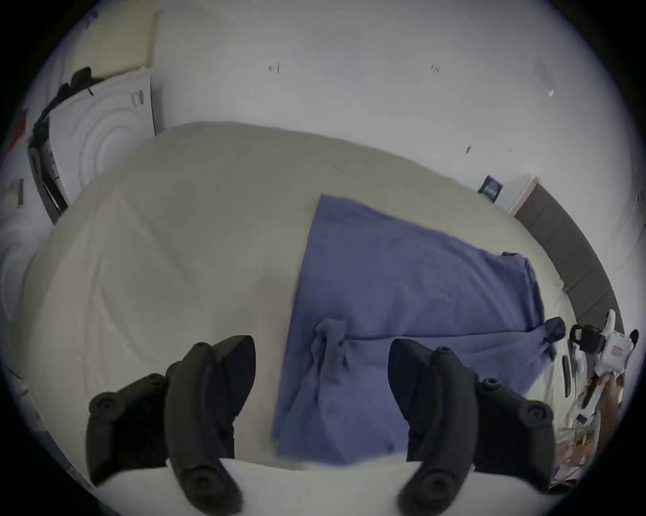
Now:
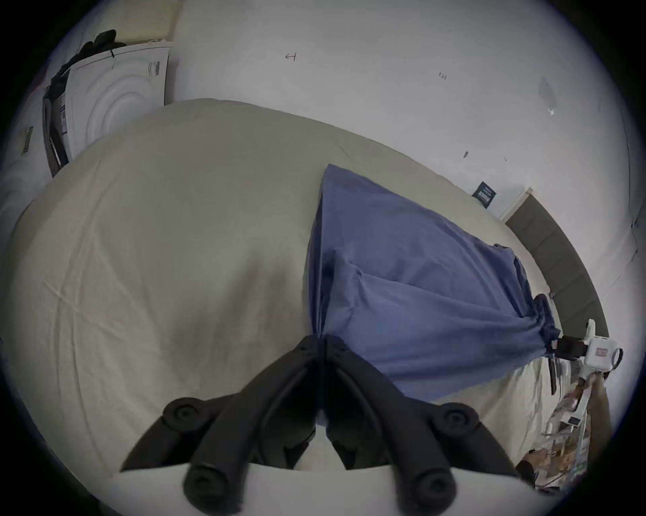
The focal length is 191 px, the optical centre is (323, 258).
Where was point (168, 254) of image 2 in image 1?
[184, 320]
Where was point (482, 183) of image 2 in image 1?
[488, 178]
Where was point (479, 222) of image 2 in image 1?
[485, 228]
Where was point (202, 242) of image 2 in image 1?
[211, 308]
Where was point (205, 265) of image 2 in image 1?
[216, 330]
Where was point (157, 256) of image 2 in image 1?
[175, 323]
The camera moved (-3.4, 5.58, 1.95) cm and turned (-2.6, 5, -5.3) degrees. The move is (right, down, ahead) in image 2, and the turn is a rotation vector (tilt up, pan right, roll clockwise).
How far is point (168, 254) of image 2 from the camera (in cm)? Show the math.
Same point in image 1: (184, 320)
Lens distortion: too large to triangulate
Depth by eye ≈ 15.3 cm
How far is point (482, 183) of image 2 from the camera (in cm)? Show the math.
Same point in image 1: (488, 178)
Lens distortion: too large to triangulate
Depth by eye ≈ 83.4 cm
